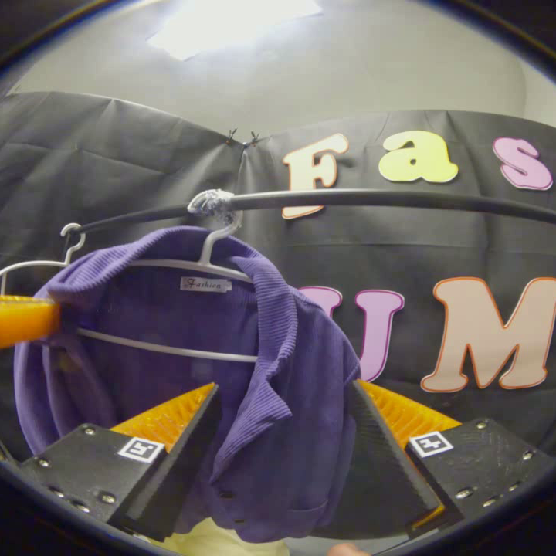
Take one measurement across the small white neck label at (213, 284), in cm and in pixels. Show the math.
True span ~ 5.2 cm
Endpoints: (181, 283), (231, 286)
Span in pixels = sqrt((231 - 181)**2 + (286 - 283)**2) = 50 px
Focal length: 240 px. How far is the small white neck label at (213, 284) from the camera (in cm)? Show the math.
Depth = focal length * true span / span in pixels = 240 * 5.2 / 50 = 25.0 cm
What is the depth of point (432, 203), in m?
0.175
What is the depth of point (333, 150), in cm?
72.7
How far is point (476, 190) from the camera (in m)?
0.446
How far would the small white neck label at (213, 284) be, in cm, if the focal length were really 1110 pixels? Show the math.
Depth = focal length * true span / span in pixels = 1110 * 5.2 / 50 = 115.4 cm
